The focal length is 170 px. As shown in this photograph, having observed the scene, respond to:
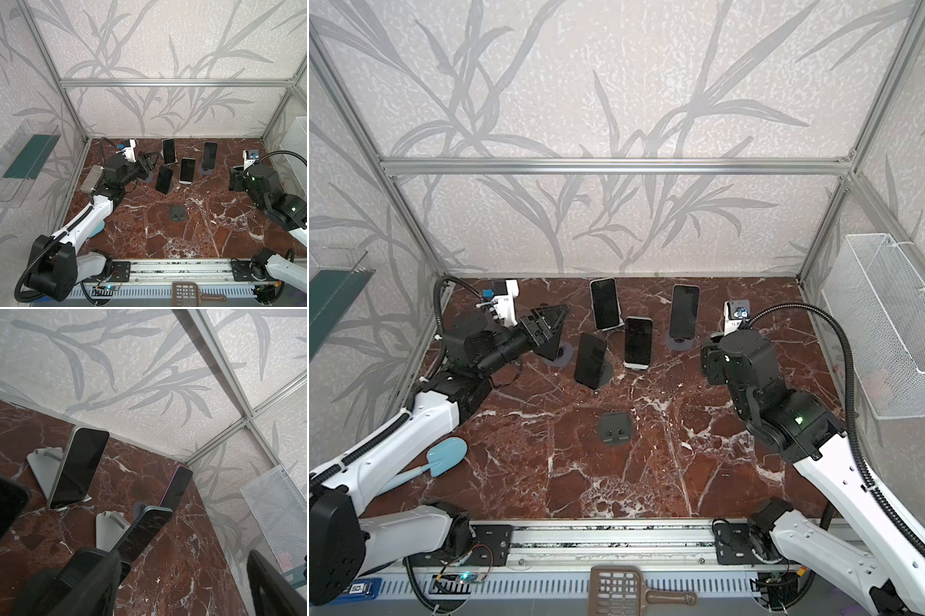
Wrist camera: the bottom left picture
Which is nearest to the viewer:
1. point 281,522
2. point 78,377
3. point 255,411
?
point 78,377

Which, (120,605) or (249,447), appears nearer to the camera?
(120,605)

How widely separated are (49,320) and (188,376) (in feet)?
1.10

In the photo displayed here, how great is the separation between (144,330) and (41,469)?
0.35 metres

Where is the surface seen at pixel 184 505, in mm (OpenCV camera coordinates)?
(126, 160, 663)

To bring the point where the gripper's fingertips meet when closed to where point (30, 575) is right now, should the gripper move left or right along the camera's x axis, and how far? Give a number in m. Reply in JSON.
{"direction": "left", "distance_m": 0.190}

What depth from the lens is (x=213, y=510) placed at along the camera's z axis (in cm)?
81.1

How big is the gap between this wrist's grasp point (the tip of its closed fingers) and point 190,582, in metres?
0.48

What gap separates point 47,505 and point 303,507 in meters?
0.74

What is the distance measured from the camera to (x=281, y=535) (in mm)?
549

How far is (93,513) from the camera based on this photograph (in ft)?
1.31

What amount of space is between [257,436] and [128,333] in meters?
0.61

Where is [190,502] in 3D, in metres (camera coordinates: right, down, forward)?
(0.158, 0.158, 0.711)

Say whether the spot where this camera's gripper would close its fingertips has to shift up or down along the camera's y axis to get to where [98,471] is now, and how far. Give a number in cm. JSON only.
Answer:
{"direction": "up", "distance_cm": 3.1}

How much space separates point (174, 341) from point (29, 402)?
36.8cm

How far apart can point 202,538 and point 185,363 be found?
0.57 m

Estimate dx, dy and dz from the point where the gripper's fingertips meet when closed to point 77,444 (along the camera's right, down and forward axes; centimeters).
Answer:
(-13.2, -7.7, 20.6)

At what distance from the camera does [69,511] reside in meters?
0.37

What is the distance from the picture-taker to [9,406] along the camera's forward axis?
40.2cm

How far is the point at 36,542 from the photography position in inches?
12.23

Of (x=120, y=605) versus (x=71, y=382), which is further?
(x=71, y=382)

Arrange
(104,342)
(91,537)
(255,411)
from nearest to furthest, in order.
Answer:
(91,537), (104,342), (255,411)

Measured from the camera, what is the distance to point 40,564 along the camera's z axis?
299mm

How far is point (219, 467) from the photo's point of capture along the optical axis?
82.5 centimetres

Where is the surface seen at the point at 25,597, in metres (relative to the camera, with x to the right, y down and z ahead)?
(-0.169, 0.172, 0.270)

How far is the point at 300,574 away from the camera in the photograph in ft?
0.85
